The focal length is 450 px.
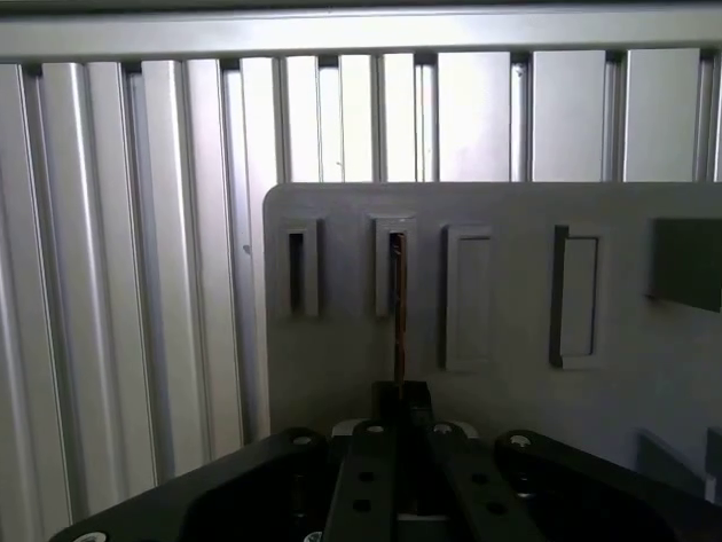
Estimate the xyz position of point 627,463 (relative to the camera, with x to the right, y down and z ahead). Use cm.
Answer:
(11.6, 8.4, 19.5)

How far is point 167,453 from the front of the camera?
201 millimetres

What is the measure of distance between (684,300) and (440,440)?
0.119 meters

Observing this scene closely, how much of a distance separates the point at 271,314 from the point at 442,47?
129 mm

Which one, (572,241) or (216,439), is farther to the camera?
(216,439)

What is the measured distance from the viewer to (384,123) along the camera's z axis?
0.186 m

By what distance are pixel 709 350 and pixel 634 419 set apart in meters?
0.044

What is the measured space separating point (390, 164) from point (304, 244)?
0.052 metres

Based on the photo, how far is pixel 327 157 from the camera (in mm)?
187

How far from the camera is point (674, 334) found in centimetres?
19.0

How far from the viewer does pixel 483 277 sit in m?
0.179

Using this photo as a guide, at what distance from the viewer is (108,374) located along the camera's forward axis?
0.642ft

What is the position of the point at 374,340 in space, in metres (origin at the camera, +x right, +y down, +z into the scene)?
(0.005, 0.029, 0.186)

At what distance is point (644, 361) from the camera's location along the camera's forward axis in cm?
19.1

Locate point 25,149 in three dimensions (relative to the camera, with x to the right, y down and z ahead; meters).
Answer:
(-0.138, -0.050, 0.185)

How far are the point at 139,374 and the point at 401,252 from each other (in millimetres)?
125

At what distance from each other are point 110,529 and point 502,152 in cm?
17.7

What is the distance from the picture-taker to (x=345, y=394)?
18.9cm

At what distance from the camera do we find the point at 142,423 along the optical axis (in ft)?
0.649
